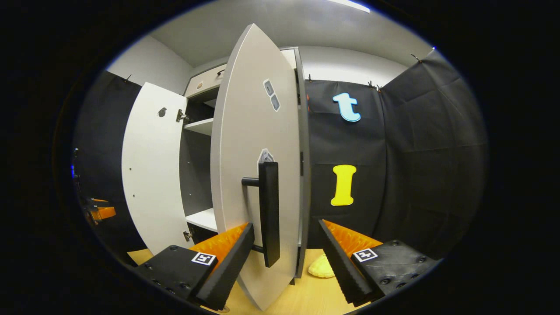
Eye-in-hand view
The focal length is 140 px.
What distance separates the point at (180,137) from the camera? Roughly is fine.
467 mm.
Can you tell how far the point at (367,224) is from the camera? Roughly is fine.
793 mm.
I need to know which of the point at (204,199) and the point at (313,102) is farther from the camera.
The point at (313,102).
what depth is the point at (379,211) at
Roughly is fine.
778 mm.
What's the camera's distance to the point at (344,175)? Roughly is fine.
847 mm.
